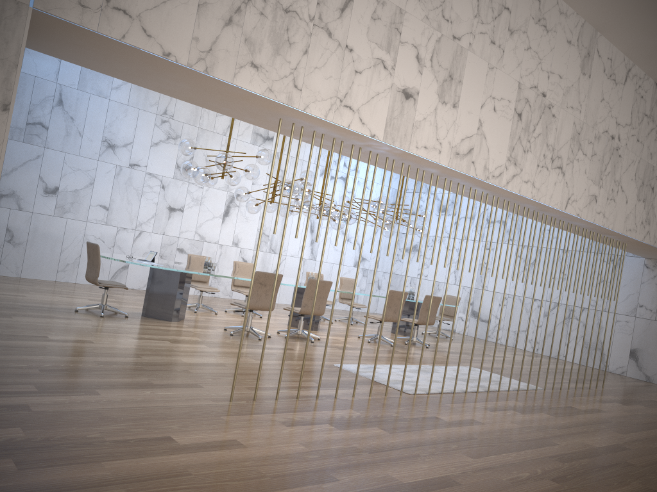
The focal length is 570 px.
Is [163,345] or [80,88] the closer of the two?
[163,345]

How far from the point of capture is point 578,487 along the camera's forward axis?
4160 mm

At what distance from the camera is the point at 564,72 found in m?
7.24

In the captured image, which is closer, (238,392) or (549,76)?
(238,392)

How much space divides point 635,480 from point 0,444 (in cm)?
458

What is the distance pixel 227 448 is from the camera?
3.72 meters

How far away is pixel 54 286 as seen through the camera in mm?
10385

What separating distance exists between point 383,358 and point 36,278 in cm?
689

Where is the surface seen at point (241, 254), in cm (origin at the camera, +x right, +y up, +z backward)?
(-210, -21, -1374)

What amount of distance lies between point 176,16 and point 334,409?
348cm

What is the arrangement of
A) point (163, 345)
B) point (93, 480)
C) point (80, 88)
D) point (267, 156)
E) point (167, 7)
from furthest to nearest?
point (80, 88)
point (267, 156)
point (163, 345)
point (167, 7)
point (93, 480)

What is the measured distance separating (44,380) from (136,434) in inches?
51.6

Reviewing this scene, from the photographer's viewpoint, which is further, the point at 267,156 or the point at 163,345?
the point at 267,156

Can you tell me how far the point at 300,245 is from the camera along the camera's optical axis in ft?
48.8

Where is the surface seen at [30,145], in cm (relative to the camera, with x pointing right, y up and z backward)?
(-555, 188, -1060)

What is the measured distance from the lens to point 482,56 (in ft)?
20.1

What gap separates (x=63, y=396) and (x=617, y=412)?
6.68m

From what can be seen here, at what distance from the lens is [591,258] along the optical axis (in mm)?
12710

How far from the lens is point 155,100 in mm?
12039

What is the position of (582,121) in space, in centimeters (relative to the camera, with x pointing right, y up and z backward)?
(341, 168, -765)

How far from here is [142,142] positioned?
11.9 metres

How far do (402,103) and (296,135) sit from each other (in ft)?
3.58

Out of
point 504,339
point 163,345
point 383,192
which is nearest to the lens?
point 163,345
